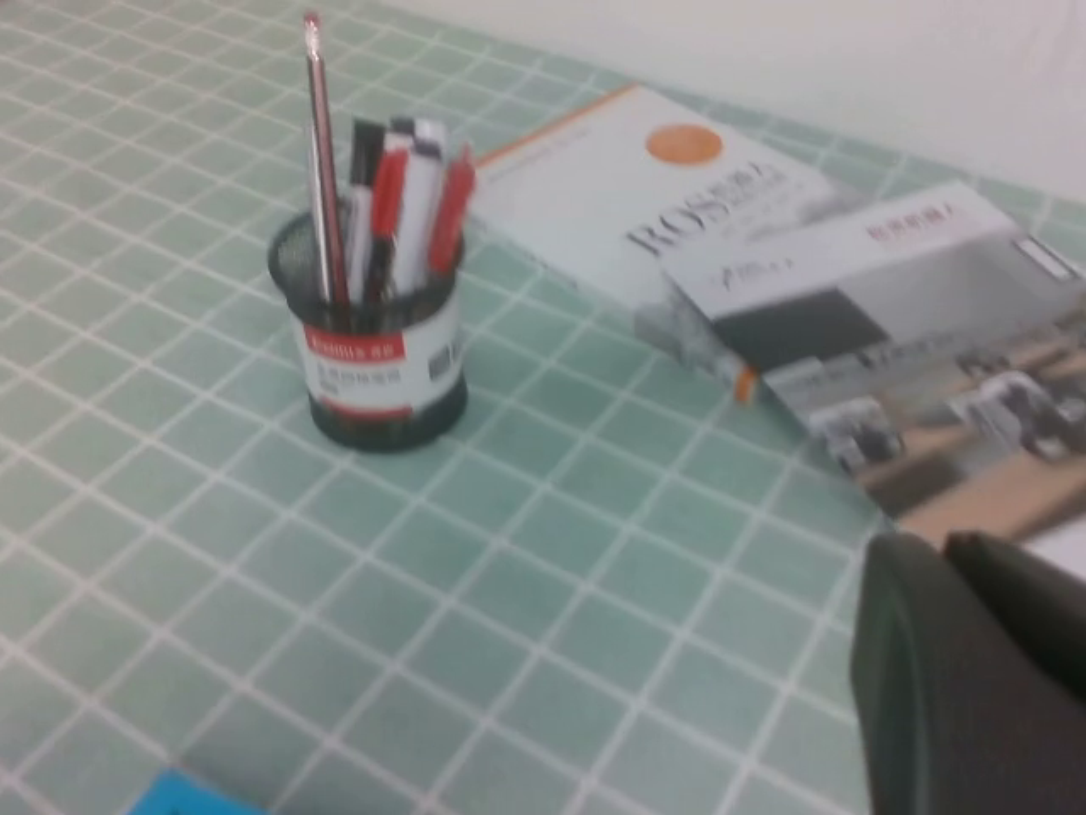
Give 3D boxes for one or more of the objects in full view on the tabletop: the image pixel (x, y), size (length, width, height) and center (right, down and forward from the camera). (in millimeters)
- black mesh pen holder: [387, 376], [85, 53, 98], [-86, -27, 506] mm

